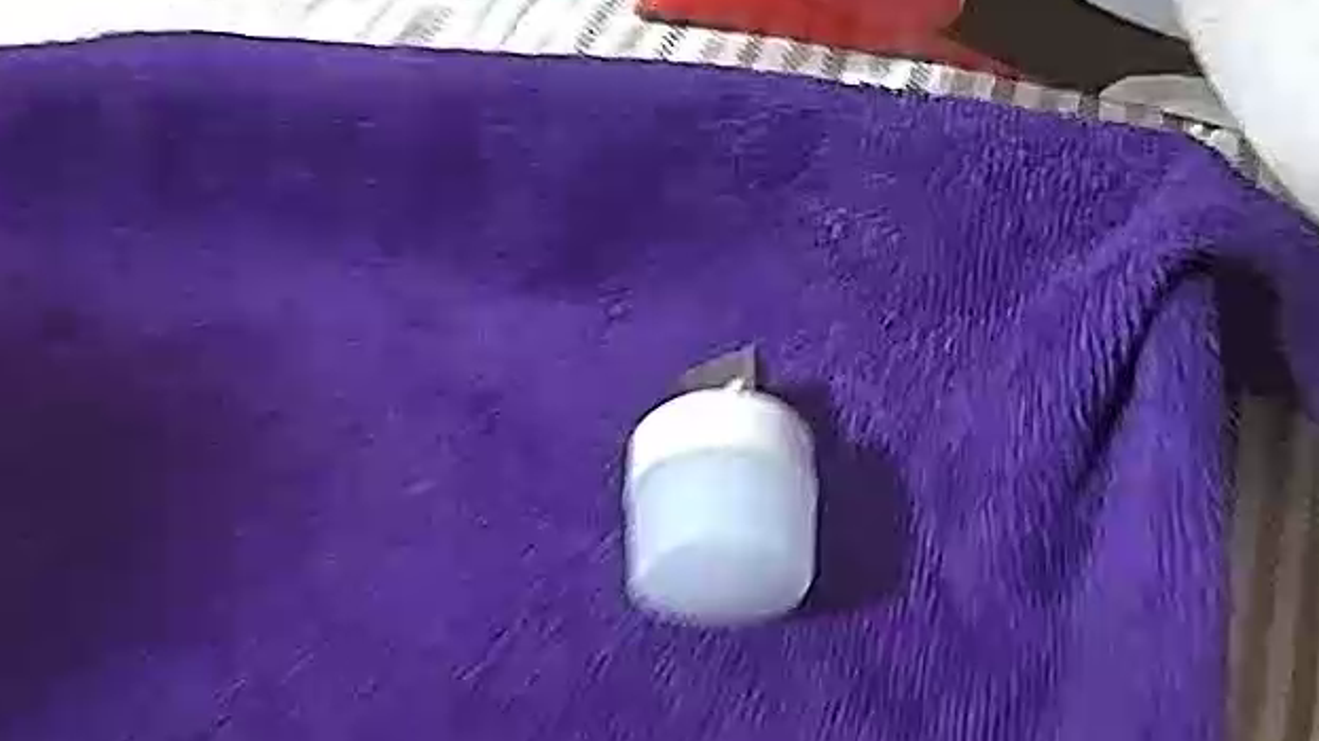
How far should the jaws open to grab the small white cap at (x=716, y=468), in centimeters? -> Something like 2.3 cm.
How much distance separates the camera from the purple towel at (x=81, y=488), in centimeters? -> About 18.5 cm.
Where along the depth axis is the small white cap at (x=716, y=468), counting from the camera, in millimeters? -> Maybe 154 mm.
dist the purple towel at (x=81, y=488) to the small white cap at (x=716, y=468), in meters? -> It's about 0.101 m.
